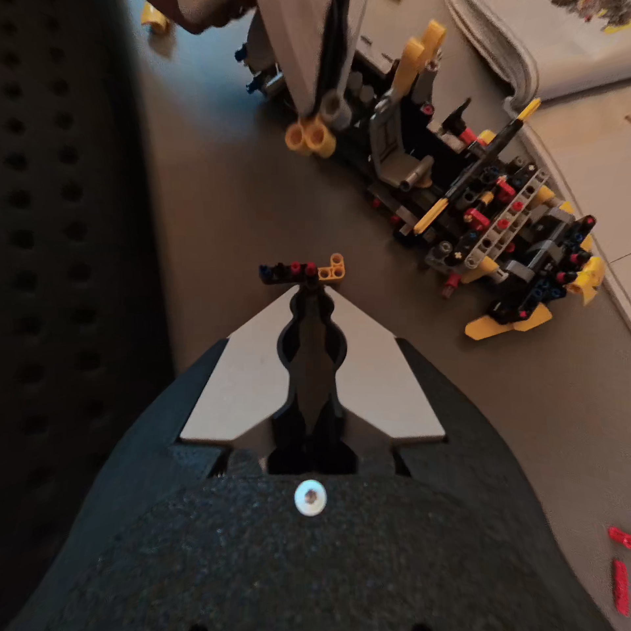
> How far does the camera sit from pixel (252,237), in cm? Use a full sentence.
The range from the camera to pixel (252,237) is 16.2 cm.
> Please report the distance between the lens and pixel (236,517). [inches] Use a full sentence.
Pixel (236,517) sits 1.9 in from the camera.
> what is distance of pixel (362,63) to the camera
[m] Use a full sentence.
Pixel (362,63) has a depth from the camera of 0.144 m.
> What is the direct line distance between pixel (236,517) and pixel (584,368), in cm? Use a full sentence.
Measured point to point, pixel (236,517) and pixel (584,368) are 22.1 cm apart.
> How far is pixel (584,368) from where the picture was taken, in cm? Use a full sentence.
The camera is separated from pixel (584,368) by 16.8 cm.
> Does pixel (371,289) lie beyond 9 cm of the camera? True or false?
True.
